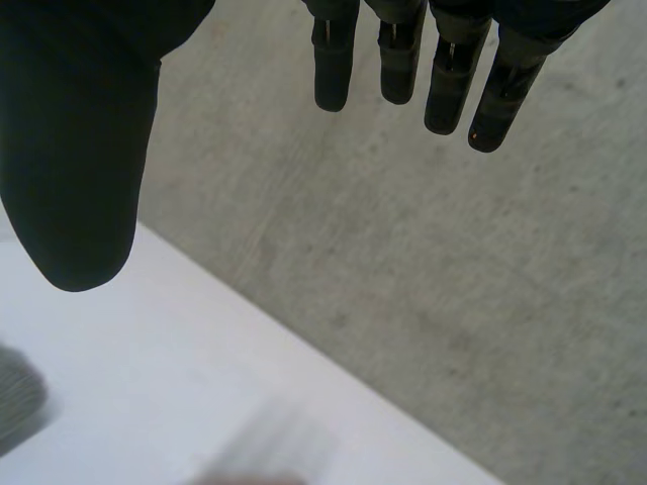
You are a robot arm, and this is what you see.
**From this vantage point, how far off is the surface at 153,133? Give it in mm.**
790 mm

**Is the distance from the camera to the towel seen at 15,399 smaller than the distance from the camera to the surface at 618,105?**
yes

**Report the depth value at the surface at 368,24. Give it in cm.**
64.3 cm

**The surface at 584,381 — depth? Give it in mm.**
589 mm

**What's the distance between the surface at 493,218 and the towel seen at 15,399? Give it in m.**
0.630 m

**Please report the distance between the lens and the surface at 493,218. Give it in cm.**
61.0 cm

